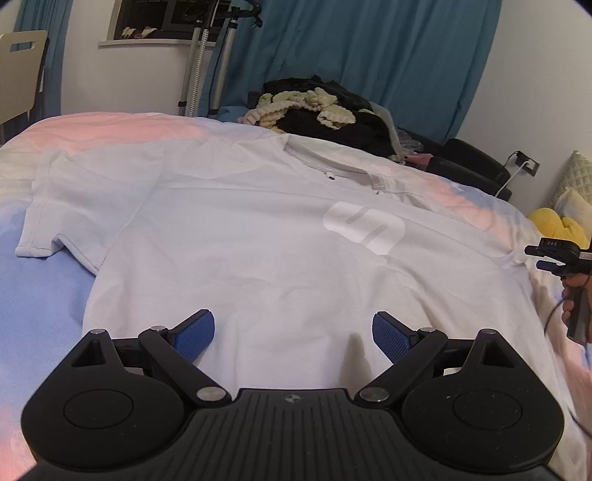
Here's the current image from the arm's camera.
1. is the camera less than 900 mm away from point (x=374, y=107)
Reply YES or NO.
NO.
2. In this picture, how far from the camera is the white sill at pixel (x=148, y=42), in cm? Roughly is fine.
It's about 103 cm away.
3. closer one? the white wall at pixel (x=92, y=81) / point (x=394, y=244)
Point (x=394, y=244) is closer to the camera.
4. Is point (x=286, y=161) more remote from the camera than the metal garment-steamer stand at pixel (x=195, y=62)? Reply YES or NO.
NO.
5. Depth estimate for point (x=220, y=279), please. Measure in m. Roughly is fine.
About 0.20 m from the camera.
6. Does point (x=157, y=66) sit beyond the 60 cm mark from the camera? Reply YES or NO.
YES.
